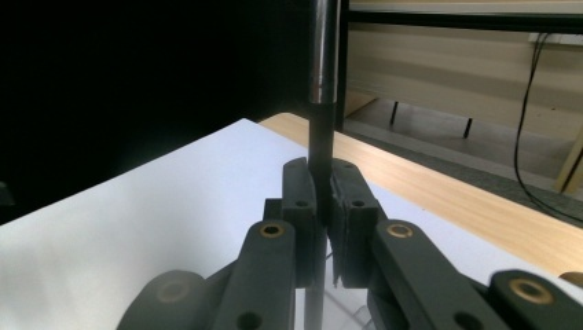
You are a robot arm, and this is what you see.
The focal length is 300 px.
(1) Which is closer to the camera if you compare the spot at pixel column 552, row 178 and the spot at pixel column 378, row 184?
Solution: In the depth comparison of the spot at pixel column 552, row 178 and the spot at pixel column 378, row 184, the closer one is the spot at pixel column 378, row 184.
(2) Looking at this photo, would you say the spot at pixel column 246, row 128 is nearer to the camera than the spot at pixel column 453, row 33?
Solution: Yep
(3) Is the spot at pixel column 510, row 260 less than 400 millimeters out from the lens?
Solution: Yep
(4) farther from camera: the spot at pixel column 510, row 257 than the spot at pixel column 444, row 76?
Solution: Nope
